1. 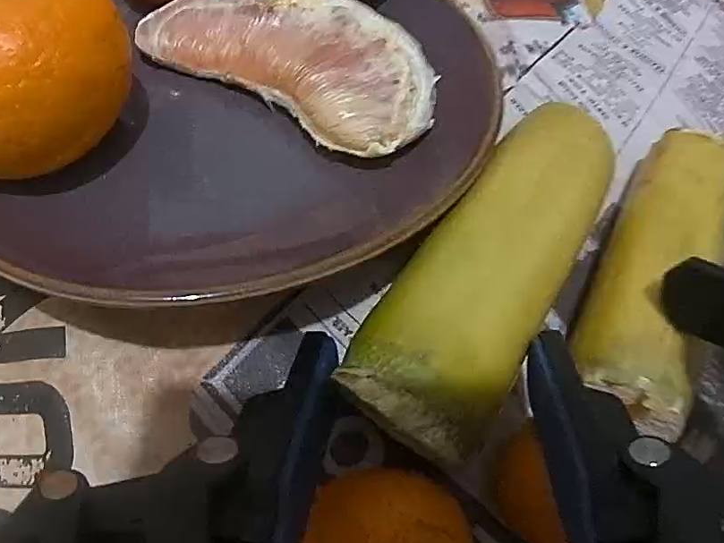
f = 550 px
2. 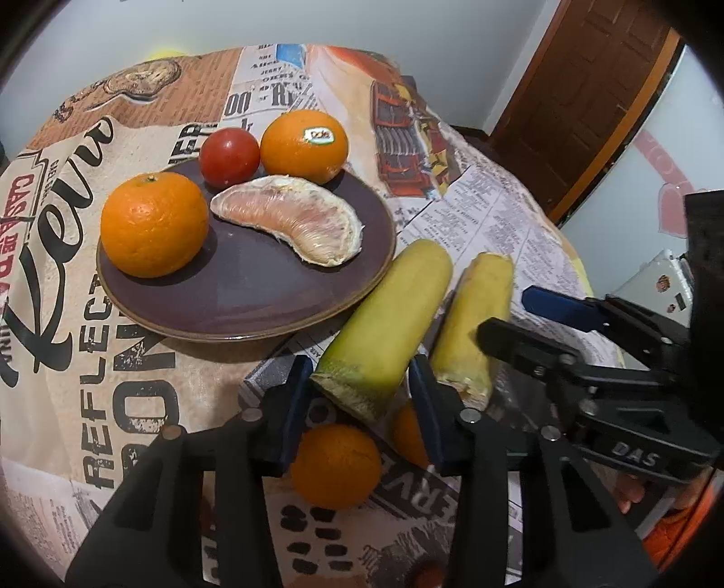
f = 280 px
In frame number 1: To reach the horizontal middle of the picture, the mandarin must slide right.
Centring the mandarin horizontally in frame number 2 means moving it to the right.
